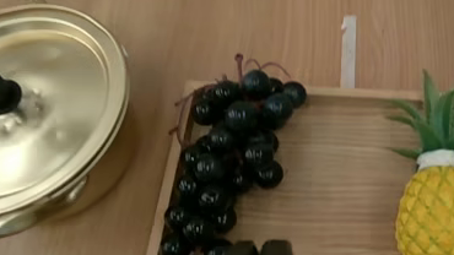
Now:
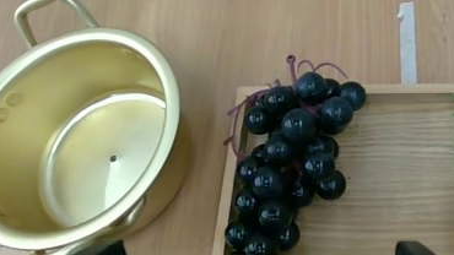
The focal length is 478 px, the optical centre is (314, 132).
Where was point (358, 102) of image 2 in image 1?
[299, 100]
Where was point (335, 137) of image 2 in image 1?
[276, 133]
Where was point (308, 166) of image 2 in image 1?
[248, 154]
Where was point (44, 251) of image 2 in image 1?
out of view
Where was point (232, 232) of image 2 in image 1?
[172, 214]
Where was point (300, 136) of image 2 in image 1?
[242, 126]
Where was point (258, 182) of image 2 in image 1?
[200, 166]
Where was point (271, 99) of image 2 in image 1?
[218, 93]
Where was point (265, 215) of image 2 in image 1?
[205, 197]
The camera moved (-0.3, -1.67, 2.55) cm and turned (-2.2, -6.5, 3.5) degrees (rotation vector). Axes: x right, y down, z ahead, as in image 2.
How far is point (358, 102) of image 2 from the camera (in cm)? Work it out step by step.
Same point in image 1: (299, 100)
Lens distortion: small
Without the rotation = (299, 100) rotated by (2.2, 6.5, -3.5) degrees = (351, 81)
Disparity in y = 81 - 102 = -21 px
Pixels from centre = 81 - 132 = -51 px
Depth = (focal length * move down - pixels from centre * move ahead) / disparity = (478 * (-1.67) - (-51) * 2.55) / (-21) = (-798.26 - (-130.05)) / (-21) = -668.21 / (-21) = 31.8 cm
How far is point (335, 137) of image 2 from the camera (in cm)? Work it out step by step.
Same point in image 1: (276, 133)
Lens distortion: small
Without the rotation = (276, 133) rotated by (2.2, 6.5, -3.5) degrees = (330, 115)
Disparity in y = 115 - 137 = -22 px
Pixels from centre = 115 - 132 = -17 px
Depth = (focal length * move down - pixels from centre * move ahead) / disparity = (478 * (-1.67) - (-17) * 2.55) / (-22) = (-798.26 - (-43.35)) / (-22) = -754.91 / (-22) = 34.3 cm
